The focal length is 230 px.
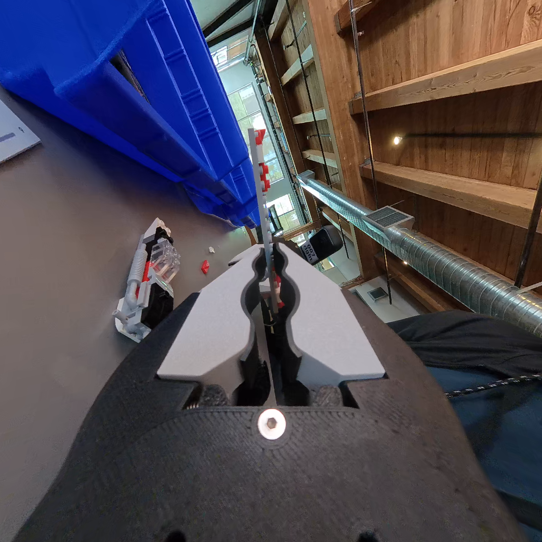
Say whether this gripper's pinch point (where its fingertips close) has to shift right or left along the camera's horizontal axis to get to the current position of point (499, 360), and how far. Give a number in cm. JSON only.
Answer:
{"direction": "right", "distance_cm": 29.6}

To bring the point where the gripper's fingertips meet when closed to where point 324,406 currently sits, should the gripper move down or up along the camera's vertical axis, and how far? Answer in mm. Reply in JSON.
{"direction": "down", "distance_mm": 50}

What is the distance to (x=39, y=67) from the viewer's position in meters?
0.104

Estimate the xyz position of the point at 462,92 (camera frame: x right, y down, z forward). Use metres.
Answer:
(1.907, -1.780, 2.267)

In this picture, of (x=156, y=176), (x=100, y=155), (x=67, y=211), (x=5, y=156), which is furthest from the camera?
(x=156, y=176)

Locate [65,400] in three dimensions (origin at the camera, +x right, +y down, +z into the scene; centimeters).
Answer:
(-7.5, 4.7, 8.2)

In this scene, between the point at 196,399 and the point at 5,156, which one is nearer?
the point at 196,399

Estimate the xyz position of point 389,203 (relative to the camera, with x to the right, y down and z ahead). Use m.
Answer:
(2.438, -1.374, 4.659)

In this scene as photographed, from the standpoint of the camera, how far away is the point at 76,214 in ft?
0.399

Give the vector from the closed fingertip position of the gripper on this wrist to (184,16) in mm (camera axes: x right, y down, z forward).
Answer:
(-104, -288, 119)

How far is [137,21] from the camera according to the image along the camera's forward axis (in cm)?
9.4

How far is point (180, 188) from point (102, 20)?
21.6cm

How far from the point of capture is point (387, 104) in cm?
334.5

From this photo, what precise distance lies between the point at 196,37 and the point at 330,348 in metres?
0.382

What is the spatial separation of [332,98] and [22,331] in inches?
214.92

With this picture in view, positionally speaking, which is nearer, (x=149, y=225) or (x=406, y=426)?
(x=406, y=426)

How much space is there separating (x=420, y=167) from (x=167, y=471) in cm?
465.8

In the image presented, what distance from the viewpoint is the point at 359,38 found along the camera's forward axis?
3.777 m

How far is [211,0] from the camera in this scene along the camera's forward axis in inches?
175.11

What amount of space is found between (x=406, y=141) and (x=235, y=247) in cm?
442.5

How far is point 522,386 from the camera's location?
262 mm

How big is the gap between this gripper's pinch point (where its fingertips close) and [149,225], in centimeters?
11.0

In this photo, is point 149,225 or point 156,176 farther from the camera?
point 156,176

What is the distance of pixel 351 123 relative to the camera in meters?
4.534

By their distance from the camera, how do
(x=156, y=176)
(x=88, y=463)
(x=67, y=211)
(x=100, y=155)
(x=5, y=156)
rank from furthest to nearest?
(x=156, y=176) → (x=100, y=155) → (x=67, y=211) → (x=5, y=156) → (x=88, y=463)

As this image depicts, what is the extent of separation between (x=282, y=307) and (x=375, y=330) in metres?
0.310

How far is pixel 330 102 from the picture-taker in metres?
4.295
